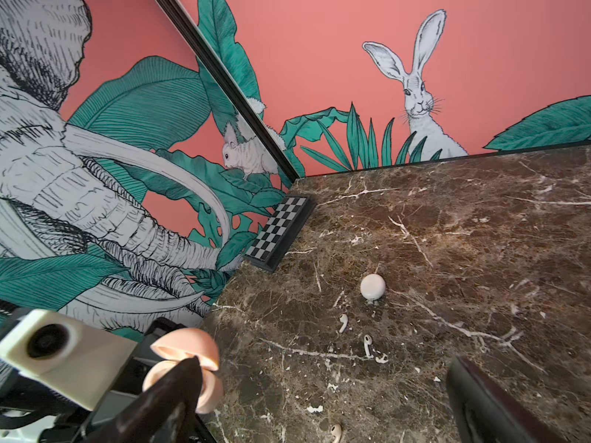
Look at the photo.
Operator: How much left-right adjustment before the fingers are lined up with the marble at column 508, row 268? Use a full sentence.
Robot: Measured left/right from the fingertips, the marble at column 508, row 268 sits 11.7 in right.
Operator: fingertips to the marble at column 508, row 268, forward component along the gripper's pointing direction only? Use a full sentence.
Robot: Along the tool axis, the marble at column 508, row 268 sits beyond the tool tip by 10.1 in.
